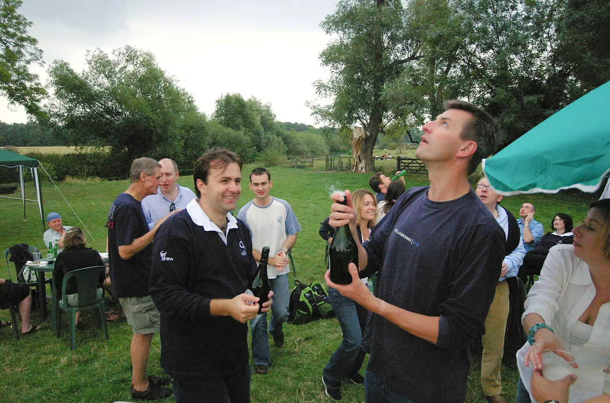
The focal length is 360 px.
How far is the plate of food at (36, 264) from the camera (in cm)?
593.0
